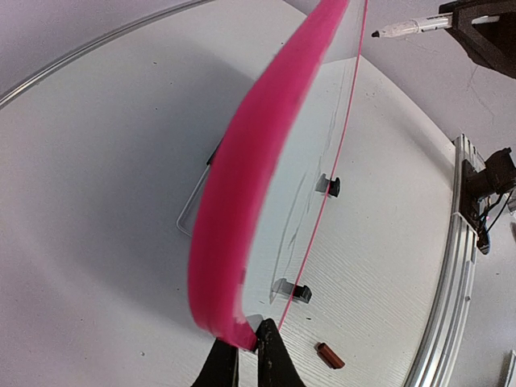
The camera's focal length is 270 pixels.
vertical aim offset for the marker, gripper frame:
Up 12.4 centimetres.
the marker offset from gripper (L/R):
Right 10.5 centimetres.
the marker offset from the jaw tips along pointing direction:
9.5 centimetres.
